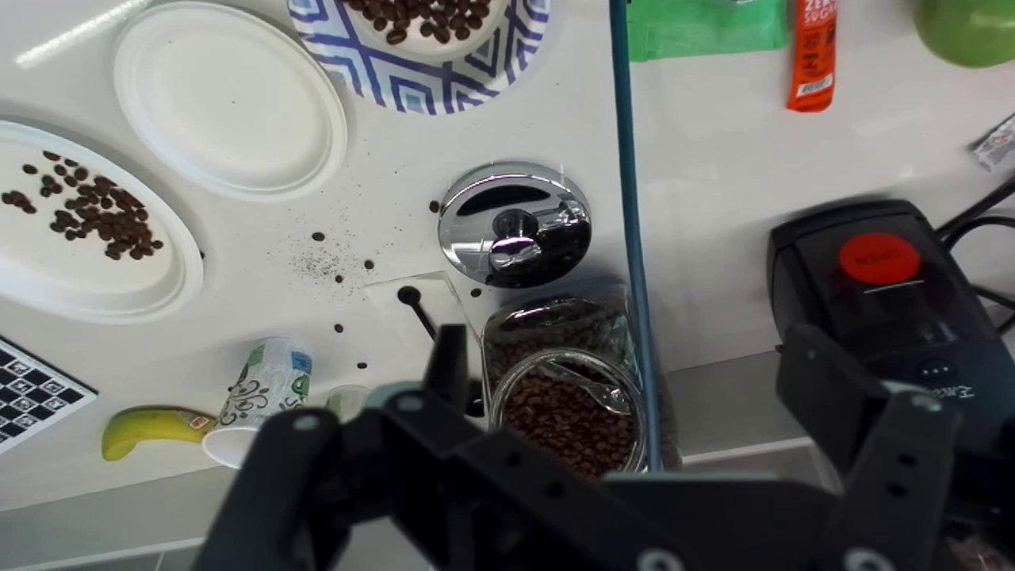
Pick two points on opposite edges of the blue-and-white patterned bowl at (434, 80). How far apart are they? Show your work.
Actual size ≈ 13.0 cm
Edges: (313, 57), (531, 57)
Size in the image = 531 − 313 = 218 px
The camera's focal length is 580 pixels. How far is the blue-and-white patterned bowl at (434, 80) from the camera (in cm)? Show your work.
Depth = focal length × actual size / size in the image = 580 × 13.0 / 218 = 34.6 cm
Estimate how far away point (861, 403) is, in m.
0.124
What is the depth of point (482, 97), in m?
0.366
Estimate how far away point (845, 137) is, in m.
0.430
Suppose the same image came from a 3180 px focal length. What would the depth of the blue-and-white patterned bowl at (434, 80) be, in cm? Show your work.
Depth = focal length × actual size / size in the image = 3180 × 13.0 / 218 = 189.6 cm
